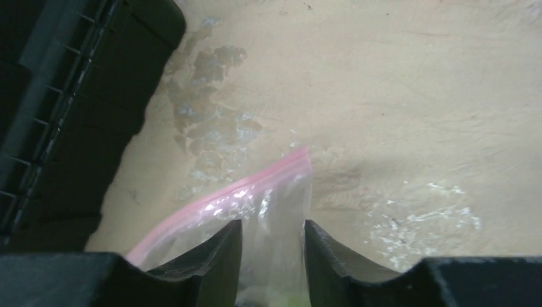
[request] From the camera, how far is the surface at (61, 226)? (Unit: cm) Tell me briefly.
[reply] Looking through the camera, the surface at (61, 226) is about 26.1cm away.
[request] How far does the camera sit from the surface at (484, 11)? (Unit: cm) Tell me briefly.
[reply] From where the picture was taken, the surface at (484, 11) is about 24.2cm away.
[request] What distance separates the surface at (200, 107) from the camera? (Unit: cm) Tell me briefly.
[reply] From the viewpoint of this photo, the surface at (200, 107) is 30.0cm away.
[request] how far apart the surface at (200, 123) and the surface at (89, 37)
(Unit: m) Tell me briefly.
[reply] The Euclidean distance from the surface at (200, 123) to the surface at (89, 37) measures 0.122m.
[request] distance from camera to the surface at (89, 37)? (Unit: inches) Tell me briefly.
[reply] The surface at (89, 37) appears at a camera distance of 8.1in.
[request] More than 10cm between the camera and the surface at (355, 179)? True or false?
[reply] true
